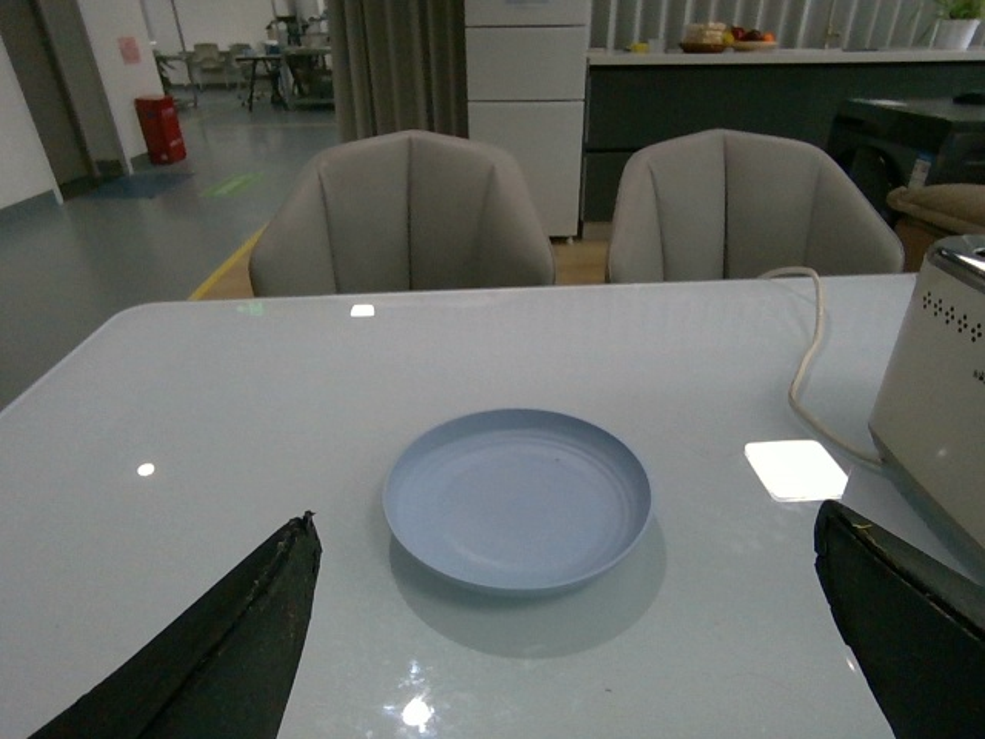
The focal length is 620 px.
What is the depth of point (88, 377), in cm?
66.3
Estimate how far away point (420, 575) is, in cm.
41.5
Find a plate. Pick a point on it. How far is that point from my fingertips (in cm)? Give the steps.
Where the fingertips would meet: at (547, 508), depth ≈ 10.2 cm
Plate: at (519, 496), depth ≈ 47.7 cm
Forward = object depth − fingertip depth = 47.7 − 10.2 = 37.5 cm
Right of the fingertips ≈ 1.1 cm
Down from the fingertips ≈ 7.0 cm
Straight-line distance = √(forward² + right² + down²) = √(37.5² + 1.1² + 7.0²) = 38.2 cm
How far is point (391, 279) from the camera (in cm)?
103.1
